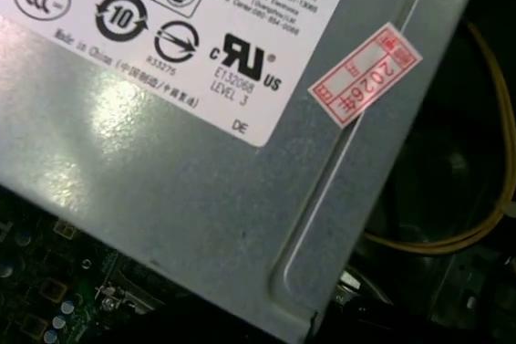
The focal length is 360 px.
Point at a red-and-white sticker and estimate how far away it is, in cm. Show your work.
Position in the image: (356, 83)
Opposite edges: (325, 110), (406, 39)
Apparent size = sqrt((406 - 325)^2 + (110 - 39)^2) = 108 px
Real size ≈ 1.5 cm
Depth = focal length * real size / apparent size = 360 * 1.5 / 108 = 5.0 cm
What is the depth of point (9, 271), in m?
0.177
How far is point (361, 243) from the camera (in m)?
0.194
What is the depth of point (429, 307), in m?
0.189
